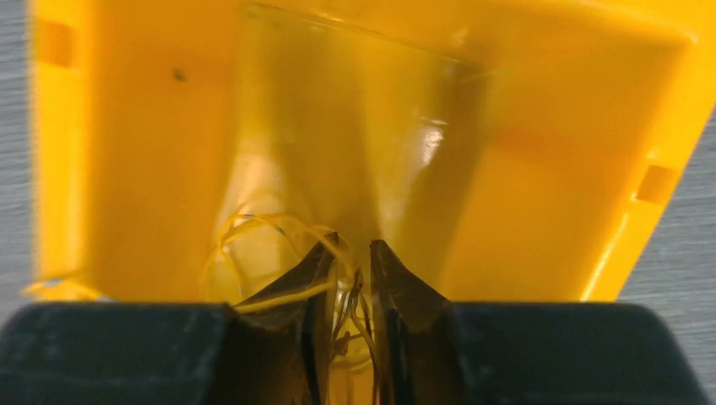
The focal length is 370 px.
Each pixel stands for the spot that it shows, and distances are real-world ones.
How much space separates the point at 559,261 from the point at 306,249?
0.10 meters

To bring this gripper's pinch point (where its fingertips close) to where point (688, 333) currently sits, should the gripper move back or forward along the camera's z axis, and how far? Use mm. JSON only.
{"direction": "forward", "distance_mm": 20}

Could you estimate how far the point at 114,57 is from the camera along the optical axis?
2.82 inches

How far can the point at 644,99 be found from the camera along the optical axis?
7.1 cm

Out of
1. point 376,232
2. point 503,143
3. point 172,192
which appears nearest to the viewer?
point 172,192

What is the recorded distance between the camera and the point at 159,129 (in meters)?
0.09

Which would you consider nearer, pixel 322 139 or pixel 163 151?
pixel 163 151

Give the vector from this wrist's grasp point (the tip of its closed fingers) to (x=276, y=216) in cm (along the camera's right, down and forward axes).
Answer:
(-3.2, -1.2, 0.4)

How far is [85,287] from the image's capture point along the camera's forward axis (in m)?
0.08

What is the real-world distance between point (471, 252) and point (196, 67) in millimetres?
113

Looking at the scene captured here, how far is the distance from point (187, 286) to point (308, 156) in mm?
67

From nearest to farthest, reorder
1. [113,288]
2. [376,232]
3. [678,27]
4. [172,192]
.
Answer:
1. [678,27]
2. [113,288]
3. [172,192]
4. [376,232]

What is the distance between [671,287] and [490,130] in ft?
0.38

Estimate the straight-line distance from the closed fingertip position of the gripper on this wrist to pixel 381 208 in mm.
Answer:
19

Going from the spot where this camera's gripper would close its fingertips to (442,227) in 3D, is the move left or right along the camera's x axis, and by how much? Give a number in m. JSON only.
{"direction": "right", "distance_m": 0.038}

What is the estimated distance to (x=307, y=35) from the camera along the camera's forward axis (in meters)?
0.13

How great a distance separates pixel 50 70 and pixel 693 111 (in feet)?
0.39

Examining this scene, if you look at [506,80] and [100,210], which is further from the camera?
[506,80]

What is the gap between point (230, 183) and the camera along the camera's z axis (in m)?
0.15

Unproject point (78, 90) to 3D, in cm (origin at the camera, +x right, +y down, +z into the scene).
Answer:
(-5.2, -2.1, 6.6)

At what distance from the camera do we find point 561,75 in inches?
3.90

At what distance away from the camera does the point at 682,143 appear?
0.07 metres

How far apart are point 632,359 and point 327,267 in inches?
3.41

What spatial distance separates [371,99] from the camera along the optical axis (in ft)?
0.46

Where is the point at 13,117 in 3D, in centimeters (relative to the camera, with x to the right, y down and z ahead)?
(-14.1, -3.5, 14.7)

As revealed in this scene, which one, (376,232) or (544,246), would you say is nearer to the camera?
(544,246)

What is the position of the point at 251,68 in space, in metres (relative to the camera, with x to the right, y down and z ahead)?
(-0.041, -0.051, 0.138)
